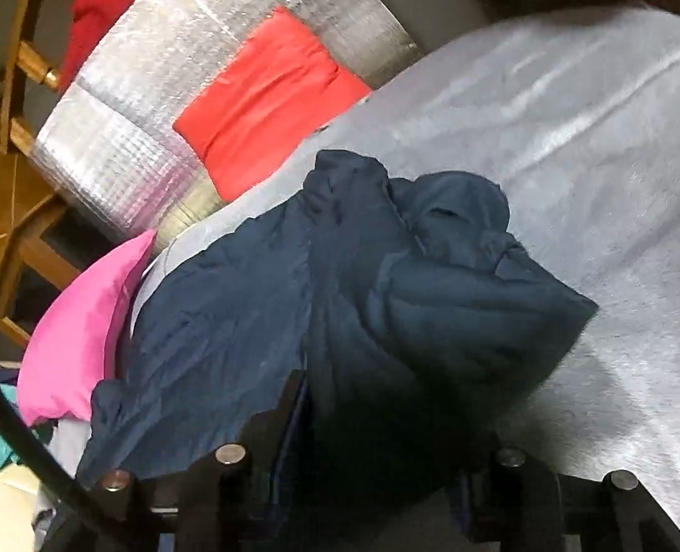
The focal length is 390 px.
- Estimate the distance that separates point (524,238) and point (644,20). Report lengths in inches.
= 12.8
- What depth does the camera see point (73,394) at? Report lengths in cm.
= 50.6
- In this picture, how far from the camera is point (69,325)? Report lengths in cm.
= 56.4
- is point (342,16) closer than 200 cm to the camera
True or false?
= True.
